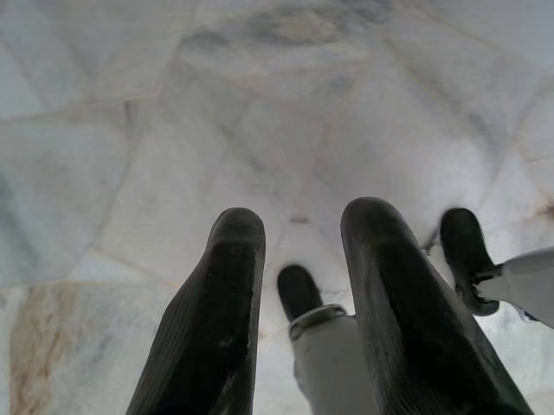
### Could you tell me how far apart the spot at column 269, row 175 and the spot at column 128, row 180 really are? [centimetres]
Around 26.5 cm.

### Does the spot at column 269, row 175 appear closer to the camera than the spot at column 523, row 280 in this picture?
No

### Which is nearer to us in this shot, the spot at column 421, row 16 or the spot at column 483, row 271?
The spot at column 483, row 271 is the nearer one.

### Give the depth of the spot at column 161, row 135 relative to the camera. [centimetres]
65.6 cm.

### Looking at this photo, what's the depth of the spot at column 302, row 80? [centimetres]
64.6 cm, roughly.

### What is the depth value of the spot at column 128, row 180? [centimetres]
Approximately 65.8 cm.

